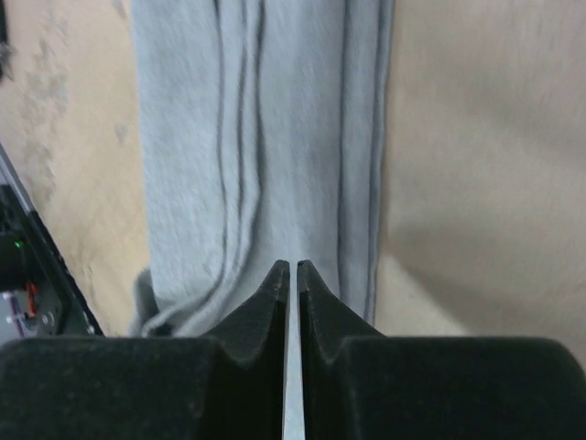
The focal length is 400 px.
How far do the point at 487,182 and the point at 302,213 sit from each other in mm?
74

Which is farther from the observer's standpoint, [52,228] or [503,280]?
[52,228]

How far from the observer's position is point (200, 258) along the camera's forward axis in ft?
0.75

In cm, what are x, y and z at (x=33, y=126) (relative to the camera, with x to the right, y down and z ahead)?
(-26.8, -9.7, 41.1)

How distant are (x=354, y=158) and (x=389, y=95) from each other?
0.092 feet

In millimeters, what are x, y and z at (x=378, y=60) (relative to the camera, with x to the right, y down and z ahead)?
(34, -64, 159)

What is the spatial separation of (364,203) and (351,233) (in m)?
0.01

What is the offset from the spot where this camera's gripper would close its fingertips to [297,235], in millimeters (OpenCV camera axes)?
(2, -11, 30)

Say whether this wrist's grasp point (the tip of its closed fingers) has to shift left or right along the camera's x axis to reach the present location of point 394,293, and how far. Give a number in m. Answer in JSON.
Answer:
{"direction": "right", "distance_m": 0.043}

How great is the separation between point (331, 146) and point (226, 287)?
9.7 centimetres

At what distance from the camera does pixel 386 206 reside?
0.544 ft

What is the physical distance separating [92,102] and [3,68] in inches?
8.52

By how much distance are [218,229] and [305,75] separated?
0.318 ft

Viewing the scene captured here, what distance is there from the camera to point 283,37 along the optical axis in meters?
0.18

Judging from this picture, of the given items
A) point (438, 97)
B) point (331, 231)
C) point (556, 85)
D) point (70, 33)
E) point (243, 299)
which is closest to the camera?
point (556, 85)

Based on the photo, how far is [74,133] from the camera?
0.35 m

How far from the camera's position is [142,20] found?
0.22 m

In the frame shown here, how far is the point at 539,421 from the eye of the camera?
29 mm

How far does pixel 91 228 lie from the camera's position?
35.2 centimetres

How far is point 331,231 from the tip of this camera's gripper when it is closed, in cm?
3.0

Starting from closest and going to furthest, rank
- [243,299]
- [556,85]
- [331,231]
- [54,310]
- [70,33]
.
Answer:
[556,85] → [331,231] → [243,299] → [70,33] → [54,310]

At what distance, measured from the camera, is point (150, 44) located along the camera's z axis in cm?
22.4

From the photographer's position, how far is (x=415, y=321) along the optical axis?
0.537ft

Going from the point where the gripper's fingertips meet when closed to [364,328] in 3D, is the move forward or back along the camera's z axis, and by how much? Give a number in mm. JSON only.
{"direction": "back", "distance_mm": 66}

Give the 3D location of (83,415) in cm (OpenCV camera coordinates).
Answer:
(-1.6, 1.5, 3.0)

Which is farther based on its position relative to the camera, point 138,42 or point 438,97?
point 138,42

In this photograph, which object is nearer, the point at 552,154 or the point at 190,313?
the point at 552,154
